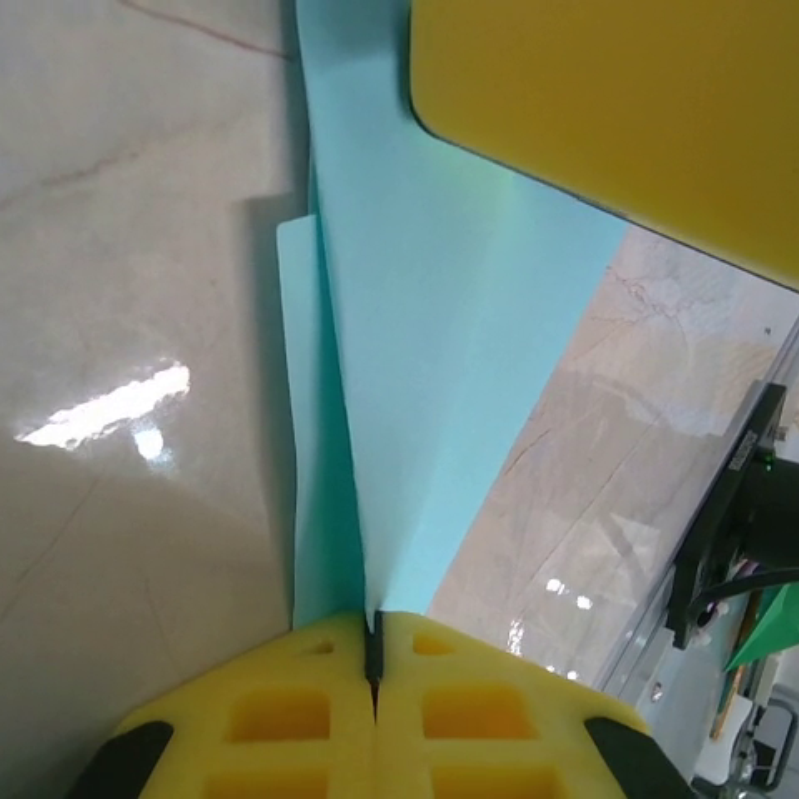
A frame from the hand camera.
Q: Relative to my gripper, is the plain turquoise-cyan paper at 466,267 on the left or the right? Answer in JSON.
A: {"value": "right"}
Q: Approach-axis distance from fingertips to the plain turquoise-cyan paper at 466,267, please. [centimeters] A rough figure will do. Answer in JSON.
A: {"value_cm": 2}
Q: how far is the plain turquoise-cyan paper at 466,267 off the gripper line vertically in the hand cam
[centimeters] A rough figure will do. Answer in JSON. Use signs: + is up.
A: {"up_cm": 5}
